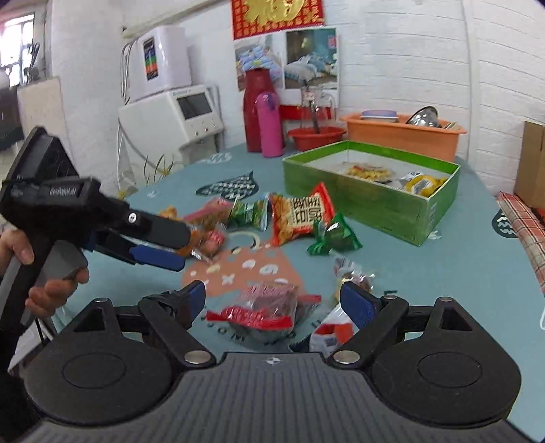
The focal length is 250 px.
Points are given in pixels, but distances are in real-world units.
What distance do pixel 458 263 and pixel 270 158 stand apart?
1.864 feet

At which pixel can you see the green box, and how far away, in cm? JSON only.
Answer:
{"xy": [360, 197], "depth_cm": 33.8}

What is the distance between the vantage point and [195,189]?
561 mm

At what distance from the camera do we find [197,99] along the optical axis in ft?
2.844

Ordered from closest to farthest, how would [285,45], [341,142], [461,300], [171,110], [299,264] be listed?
[461,300] < [299,264] < [341,142] < [285,45] < [171,110]

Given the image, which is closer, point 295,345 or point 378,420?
point 378,420

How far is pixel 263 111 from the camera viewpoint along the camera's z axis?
663 millimetres

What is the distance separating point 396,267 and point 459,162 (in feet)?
1.816

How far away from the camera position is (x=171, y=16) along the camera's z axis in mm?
771

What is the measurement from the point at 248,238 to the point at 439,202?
0.896 ft

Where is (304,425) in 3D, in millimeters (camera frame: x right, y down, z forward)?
(5, 38, 36)

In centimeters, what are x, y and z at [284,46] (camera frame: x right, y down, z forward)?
(3.4, -58.3, 70.4)

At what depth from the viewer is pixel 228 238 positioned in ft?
1.188

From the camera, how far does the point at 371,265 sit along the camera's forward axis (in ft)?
0.908

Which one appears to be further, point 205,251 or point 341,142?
point 341,142

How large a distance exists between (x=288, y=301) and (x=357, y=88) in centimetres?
74.0

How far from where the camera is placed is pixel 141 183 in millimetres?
1043

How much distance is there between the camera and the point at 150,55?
72.6 cm

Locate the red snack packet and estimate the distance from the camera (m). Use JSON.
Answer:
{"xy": [261, 311], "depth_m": 0.184}
